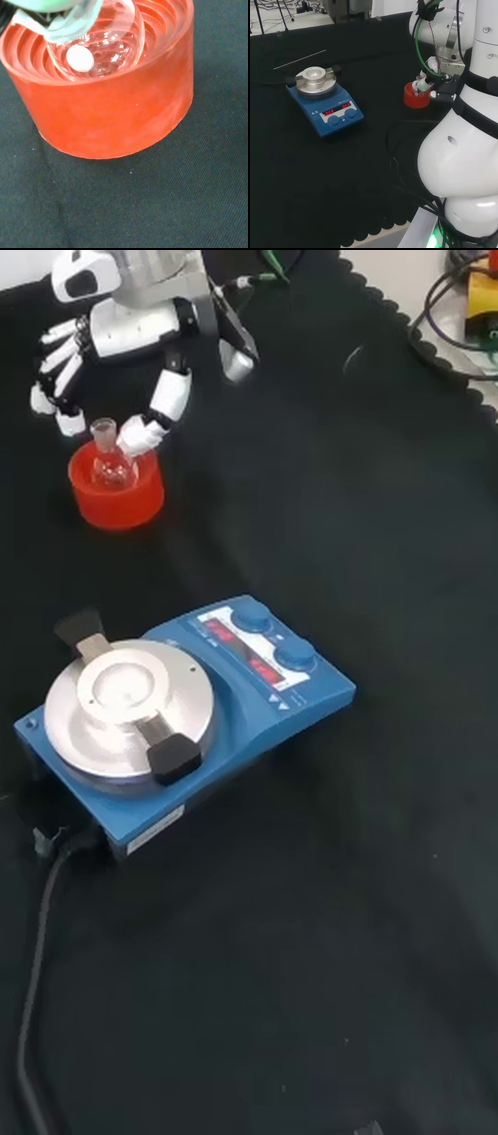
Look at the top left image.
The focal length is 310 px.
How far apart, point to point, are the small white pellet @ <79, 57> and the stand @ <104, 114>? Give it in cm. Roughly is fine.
3 cm
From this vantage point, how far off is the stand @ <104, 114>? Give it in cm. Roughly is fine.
That's 14 cm.
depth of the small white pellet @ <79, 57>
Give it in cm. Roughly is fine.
Maybe 14 cm.
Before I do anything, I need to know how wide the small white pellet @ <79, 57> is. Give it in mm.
Approximately 13 mm.
